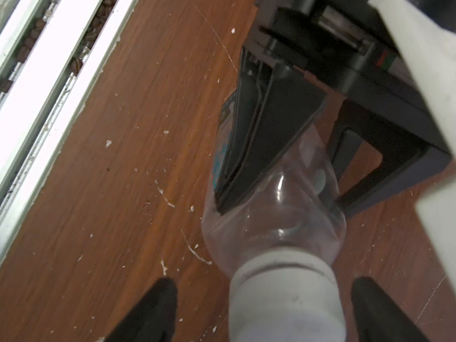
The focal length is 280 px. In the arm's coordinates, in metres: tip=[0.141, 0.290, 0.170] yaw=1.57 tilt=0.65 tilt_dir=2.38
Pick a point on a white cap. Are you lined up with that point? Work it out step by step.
White cap: at (285, 309)
Going straight down, the gripper lands at: (255, 293)
Error right in the picture ≈ 0.006 m
Error up in the picture ≈ -0.002 m
Picture right, in the arm's axes = (cos(yaw), sin(yaw)) = (cos(1.57), sin(1.57)) = (0.001, 1.000)
Picture up, in the arm's axes = (-sin(yaw), cos(yaw)) = (-1.000, 0.001)
Move = error right × picture right + error up × picture up = 0.006 × (0.001, 1.000) + (-0.002) × (-1.000, 0.001) = (0.002, 0.006) m
New position = tip + move = (0.141, 0.290) + (0.002, 0.006) = (0.143, 0.296) m
Distance to move = √(0.002² + 0.006²) = 0.006 m
Lined up (within 0.02 m)? 0.006 < 0.02, so yes
